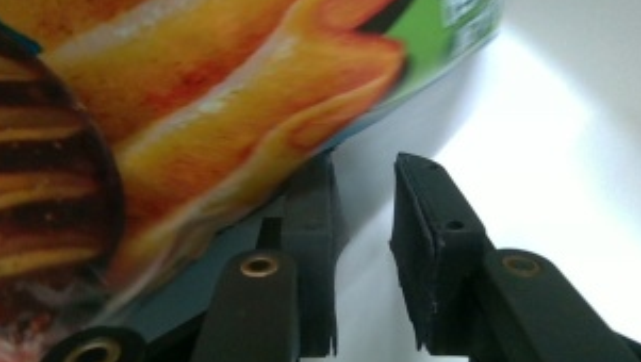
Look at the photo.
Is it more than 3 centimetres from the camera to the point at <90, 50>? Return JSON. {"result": true}
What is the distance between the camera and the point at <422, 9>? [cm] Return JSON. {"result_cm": 7.7}
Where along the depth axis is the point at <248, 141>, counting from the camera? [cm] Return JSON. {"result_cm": 7.4}
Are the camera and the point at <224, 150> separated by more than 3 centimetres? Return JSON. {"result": true}
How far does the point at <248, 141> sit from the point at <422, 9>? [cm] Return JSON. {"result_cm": 3.7}
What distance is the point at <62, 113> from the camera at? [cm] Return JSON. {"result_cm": 6.2}
